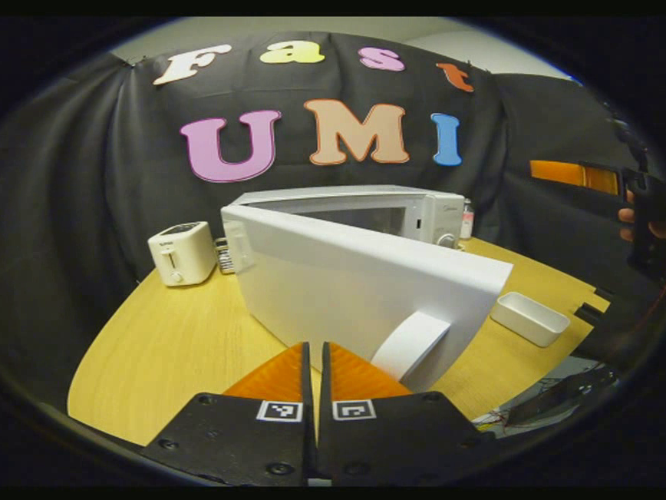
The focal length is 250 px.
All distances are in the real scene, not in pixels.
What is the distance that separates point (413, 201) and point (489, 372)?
1.087 feet

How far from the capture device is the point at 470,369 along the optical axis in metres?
0.253

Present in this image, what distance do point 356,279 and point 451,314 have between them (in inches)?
2.65

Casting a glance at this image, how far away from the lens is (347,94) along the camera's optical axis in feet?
2.160

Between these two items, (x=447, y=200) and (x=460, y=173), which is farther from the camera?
(x=460, y=173)

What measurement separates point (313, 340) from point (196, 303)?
344 millimetres

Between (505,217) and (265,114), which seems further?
(505,217)

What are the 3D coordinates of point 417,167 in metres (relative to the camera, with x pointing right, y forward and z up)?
(0.311, 0.808, 0.342)

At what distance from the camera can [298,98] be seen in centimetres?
62.6

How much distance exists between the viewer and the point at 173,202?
65.6 centimetres

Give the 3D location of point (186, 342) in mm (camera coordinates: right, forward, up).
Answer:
(-239, 324, -173)

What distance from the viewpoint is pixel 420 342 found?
114 millimetres

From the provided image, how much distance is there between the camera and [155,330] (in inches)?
13.59

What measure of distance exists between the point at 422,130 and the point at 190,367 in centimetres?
98.5

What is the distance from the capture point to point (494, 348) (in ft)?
0.938

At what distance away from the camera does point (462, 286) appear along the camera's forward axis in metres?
0.107

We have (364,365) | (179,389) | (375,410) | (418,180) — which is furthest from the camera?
(418,180)

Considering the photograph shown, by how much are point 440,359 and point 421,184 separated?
838mm

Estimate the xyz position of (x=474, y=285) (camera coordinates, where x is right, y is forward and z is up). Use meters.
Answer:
(0.068, 0.102, -0.018)

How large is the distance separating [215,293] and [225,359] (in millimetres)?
245

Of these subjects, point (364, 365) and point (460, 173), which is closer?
point (364, 365)

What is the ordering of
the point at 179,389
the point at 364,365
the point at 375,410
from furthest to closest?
the point at 179,389 > the point at 364,365 > the point at 375,410

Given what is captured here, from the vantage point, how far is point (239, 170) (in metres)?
0.678
